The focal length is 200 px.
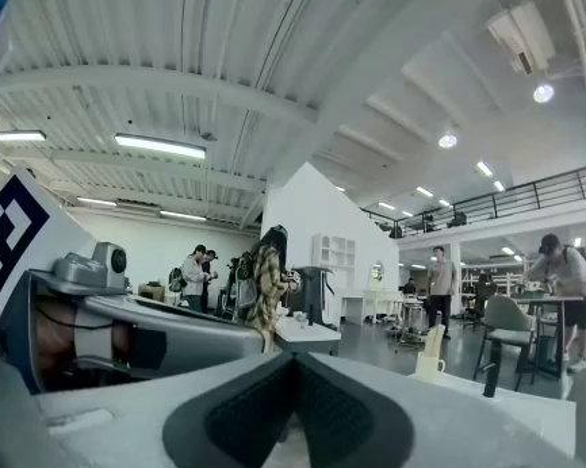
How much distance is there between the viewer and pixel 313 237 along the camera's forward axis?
4.269 meters

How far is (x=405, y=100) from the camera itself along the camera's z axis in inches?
198.46

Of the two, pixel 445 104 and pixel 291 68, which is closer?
pixel 291 68

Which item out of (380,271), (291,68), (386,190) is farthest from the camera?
(386,190)

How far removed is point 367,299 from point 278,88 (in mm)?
4304

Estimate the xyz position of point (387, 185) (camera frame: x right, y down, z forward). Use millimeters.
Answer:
(4038, -2105, 8178)

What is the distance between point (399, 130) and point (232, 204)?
6102 millimetres

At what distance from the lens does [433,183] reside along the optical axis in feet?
23.744

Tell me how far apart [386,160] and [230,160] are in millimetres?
6938

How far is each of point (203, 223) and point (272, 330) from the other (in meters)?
4.872

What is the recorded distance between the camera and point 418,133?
19.869 ft

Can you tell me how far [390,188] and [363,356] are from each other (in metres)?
7.631

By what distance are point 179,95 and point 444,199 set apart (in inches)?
417.98

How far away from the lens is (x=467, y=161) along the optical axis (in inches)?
209.91

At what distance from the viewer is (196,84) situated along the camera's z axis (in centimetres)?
154.4

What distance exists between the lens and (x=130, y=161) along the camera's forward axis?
9.301 ft

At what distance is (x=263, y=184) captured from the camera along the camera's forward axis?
144.25 inches

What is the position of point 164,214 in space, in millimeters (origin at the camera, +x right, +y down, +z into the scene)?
(-3388, -558, 4888)

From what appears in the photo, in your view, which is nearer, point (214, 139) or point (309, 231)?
point (214, 139)

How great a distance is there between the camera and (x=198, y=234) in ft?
17.557

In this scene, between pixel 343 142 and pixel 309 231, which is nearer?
pixel 309 231

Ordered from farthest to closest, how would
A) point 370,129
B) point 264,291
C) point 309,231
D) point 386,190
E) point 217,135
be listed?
point 386,190 → point 370,129 → point 309,231 → point 217,135 → point 264,291

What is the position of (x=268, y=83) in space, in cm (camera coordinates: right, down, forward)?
(-23.3, -142.7, 169.6)
